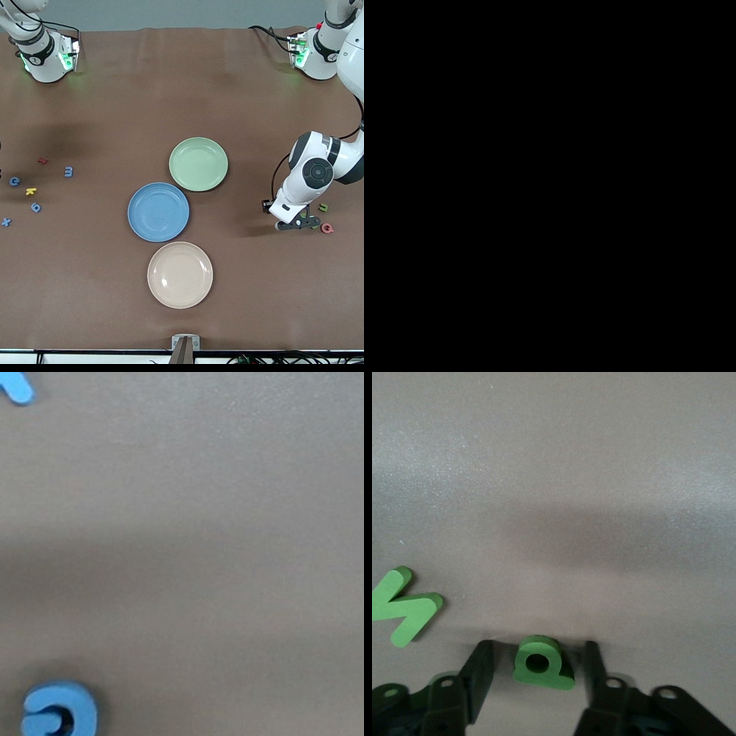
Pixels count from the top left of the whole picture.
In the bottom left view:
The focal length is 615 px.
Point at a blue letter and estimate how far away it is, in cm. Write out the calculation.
Position in the image: (57, 720)
Edges: (21, 720), (98, 720)
Apparent size = 98 − 21 = 77 px
Physical size ≈ 3.2 cm
Depth = focal length × physical size / apparent size = 615 × 3.2 / 77 = 25.6 cm
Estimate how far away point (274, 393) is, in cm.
24.3
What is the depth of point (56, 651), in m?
0.256
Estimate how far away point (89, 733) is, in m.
0.255
